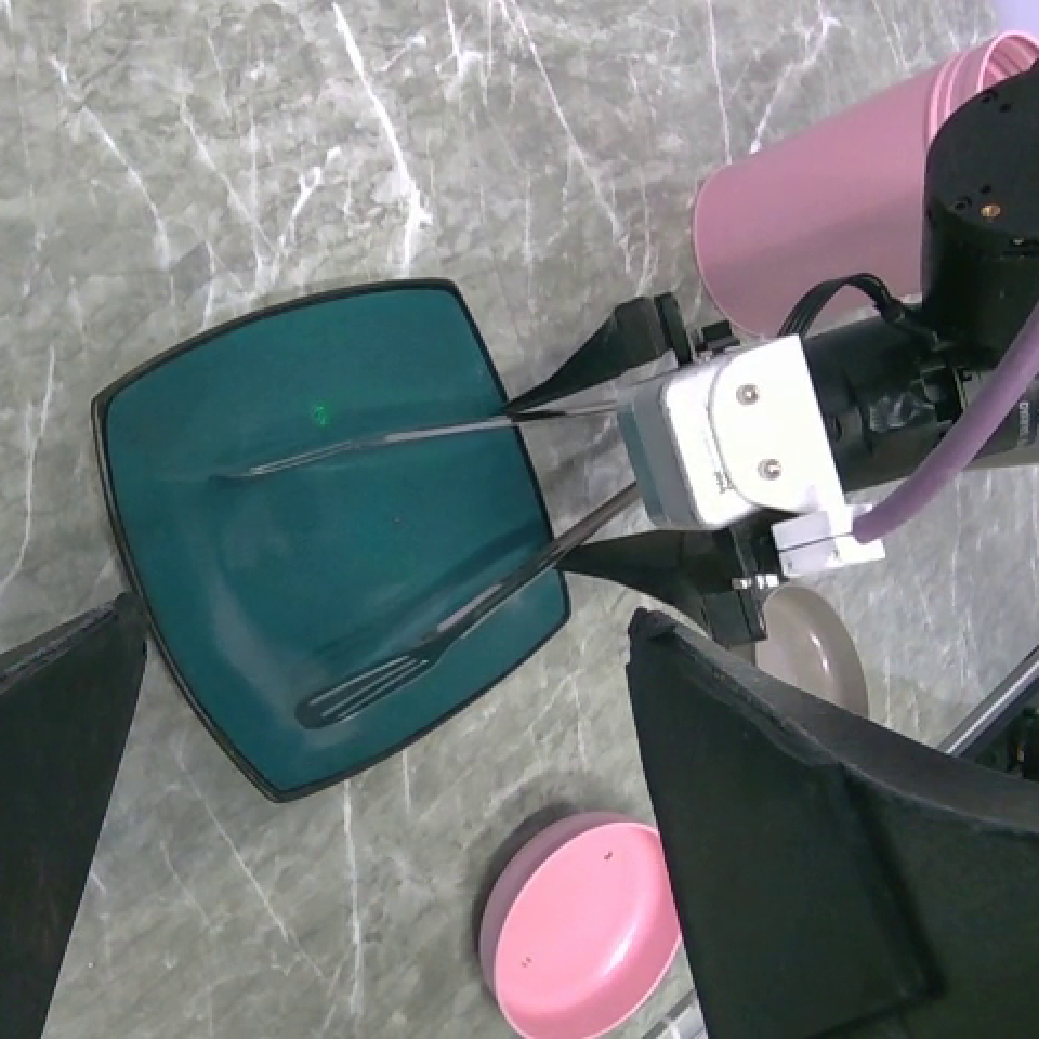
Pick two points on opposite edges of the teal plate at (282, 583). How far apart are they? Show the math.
Real size ≈ 18.6 cm
Opposite edges: (244, 318), (425, 733)
Size in the image = sqrt((425 - 244)^2 + (733 - 318)^2) = 453 px
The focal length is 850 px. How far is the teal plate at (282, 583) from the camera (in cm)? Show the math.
Depth = focal length * real size / size in the image = 850 * 18.6 / 453 = 34.9 cm
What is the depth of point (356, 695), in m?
0.349
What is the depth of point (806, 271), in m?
0.451
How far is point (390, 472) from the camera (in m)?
0.365
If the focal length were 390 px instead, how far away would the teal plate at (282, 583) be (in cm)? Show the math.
Depth = focal length * real size / size in the image = 390 * 18.6 / 453 = 16.0 cm
